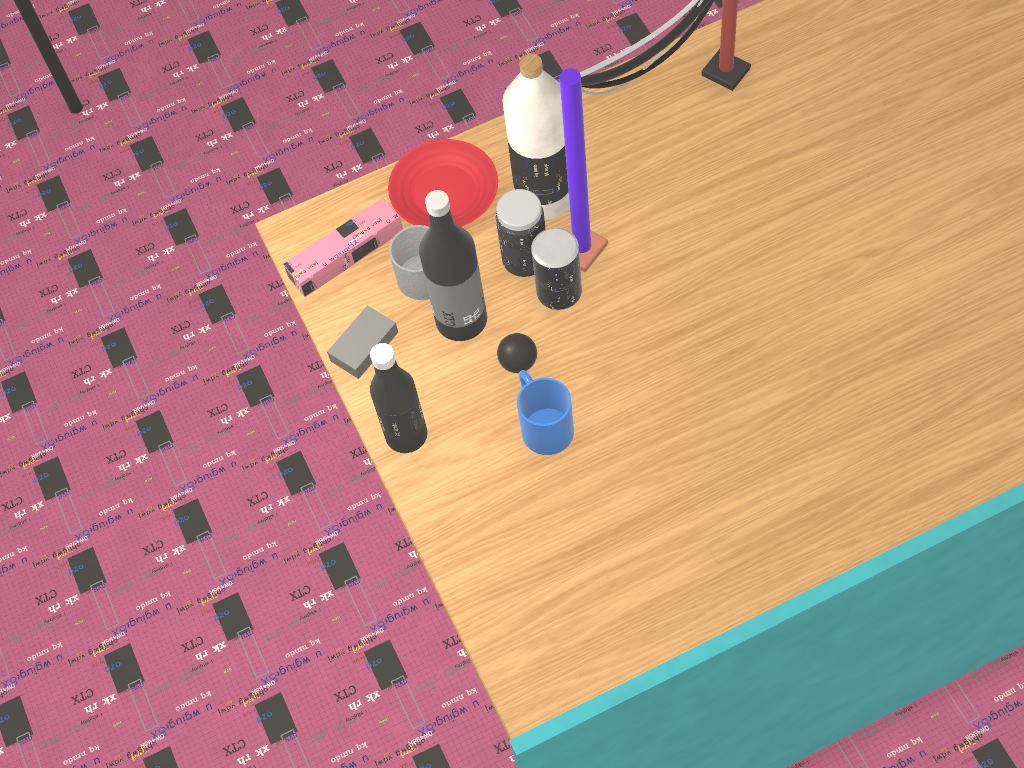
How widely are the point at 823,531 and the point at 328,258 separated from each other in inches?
31.79

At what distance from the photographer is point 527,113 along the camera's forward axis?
2206 mm

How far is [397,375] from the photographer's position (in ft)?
6.894

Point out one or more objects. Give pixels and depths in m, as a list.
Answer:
- ball (517, 352): 2.254 m
- block (361, 341): 2.312 m

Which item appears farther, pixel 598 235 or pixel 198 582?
pixel 198 582

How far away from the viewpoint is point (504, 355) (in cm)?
226.1

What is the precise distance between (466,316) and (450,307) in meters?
0.036

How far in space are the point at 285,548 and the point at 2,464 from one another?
57.7 centimetres

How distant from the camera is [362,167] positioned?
3287 millimetres

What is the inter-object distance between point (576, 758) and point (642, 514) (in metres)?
0.344

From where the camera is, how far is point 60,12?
3.546 m

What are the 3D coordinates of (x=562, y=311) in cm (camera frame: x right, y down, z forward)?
(7.3, -10.5, 234.2)

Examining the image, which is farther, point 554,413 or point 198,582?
point 198,582

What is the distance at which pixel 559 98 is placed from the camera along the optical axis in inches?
87.21

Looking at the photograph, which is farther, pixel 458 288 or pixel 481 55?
pixel 481 55

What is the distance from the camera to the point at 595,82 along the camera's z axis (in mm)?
2094

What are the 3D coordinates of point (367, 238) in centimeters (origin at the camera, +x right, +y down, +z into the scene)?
(-21.2, -21.3, 238.0)

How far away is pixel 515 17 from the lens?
11.289 feet
